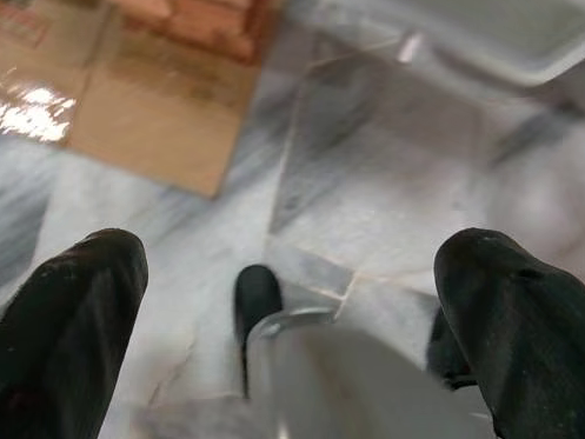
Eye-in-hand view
Which is more close to camera, pixel (178, 359) or pixel (569, 385)?
a. pixel (178, 359)
b. pixel (569, 385)

b

What is the distance between pixel (207, 181) and pixel (172, 127), measured point to point?
a. 0.09 m
b. 0.05 m

a

How far is pixel (283, 24) to pixel (207, 80)?
a. 0.27 m
b. 0.14 m

b

Report the depth value at pixel (283, 24).
a. 0.69 m
b. 1.24 m

a

Say the depth of pixel (325, 280).
a. 0.67 m
b. 0.14 m
c. 0.31 m
d. 0.07 m

a

What's the depth of pixel (207, 80) in this frame?
a. 0.68 m
b. 2.40 m
c. 1.27 m
d. 0.36 m

a

